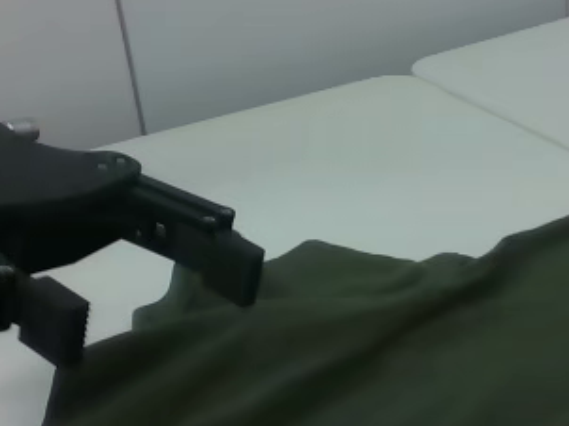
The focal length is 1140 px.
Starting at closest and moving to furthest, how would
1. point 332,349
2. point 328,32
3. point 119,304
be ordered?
point 332,349
point 119,304
point 328,32

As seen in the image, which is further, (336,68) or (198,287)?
(336,68)

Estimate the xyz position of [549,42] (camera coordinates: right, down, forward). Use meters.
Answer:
(0.215, -0.138, 0.922)

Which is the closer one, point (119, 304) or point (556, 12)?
point (119, 304)

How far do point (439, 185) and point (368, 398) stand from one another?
23.9 cm

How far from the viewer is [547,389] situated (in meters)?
0.481

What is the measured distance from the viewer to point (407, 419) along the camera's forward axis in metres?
0.473

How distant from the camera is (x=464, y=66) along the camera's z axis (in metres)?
0.896

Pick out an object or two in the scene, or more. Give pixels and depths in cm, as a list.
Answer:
- shirt [545,415]: 46.4 cm

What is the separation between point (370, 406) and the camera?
484 millimetres

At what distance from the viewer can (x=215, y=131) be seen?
84.3 centimetres

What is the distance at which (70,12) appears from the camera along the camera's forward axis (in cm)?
85.3

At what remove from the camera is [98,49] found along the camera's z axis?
2.856 ft

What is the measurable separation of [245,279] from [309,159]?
1.183 ft

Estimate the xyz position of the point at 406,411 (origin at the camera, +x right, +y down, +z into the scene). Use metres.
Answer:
(0.051, 0.083, 0.477)

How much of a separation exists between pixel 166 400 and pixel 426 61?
496 millimetres

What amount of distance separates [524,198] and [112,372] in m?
0.270

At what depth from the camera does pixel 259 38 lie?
914mm
